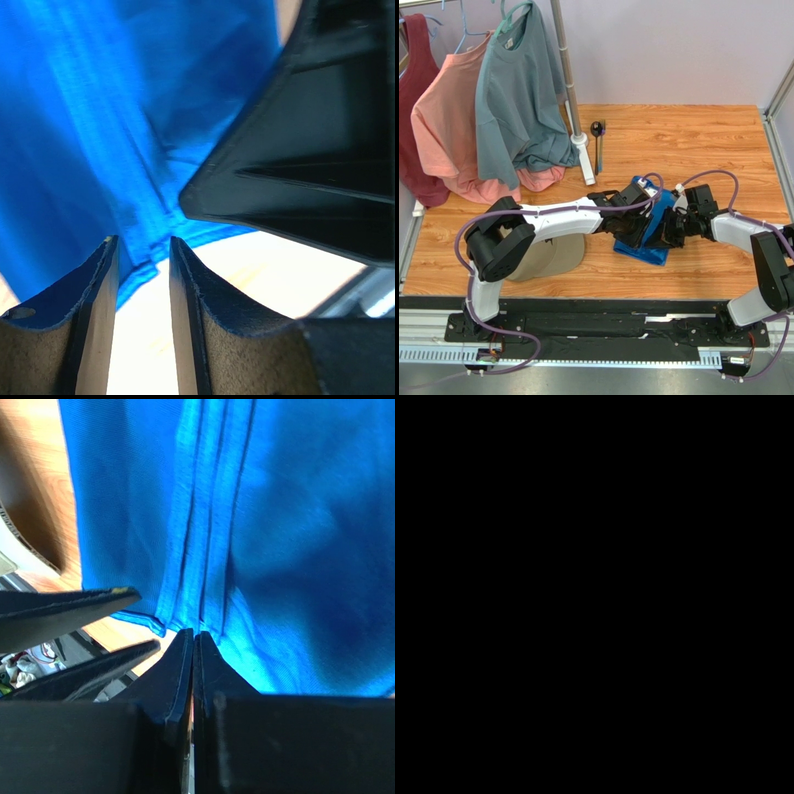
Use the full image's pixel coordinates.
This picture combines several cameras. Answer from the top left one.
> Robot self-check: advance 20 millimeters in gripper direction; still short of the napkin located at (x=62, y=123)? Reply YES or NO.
YES
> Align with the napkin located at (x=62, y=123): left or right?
Left
